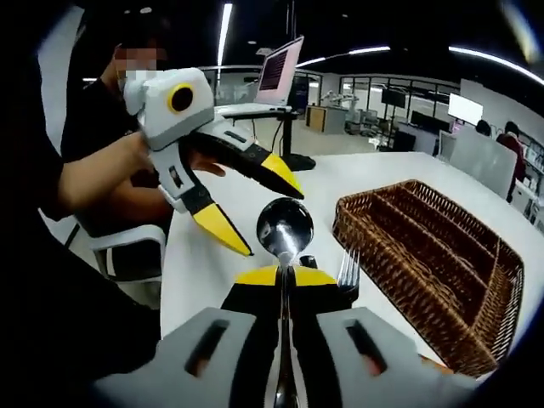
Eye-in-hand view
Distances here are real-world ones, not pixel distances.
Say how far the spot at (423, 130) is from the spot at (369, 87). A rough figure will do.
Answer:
They're about 2.4 m apart.
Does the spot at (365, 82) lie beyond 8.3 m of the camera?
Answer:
no
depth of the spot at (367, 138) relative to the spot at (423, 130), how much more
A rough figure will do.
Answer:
The spot at (367, 138) is 1.4 m farther back.
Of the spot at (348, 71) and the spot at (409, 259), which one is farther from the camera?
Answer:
The spot at (348, 71) sits farther back.
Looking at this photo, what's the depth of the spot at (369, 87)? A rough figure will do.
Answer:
Approximately 4.4 m.
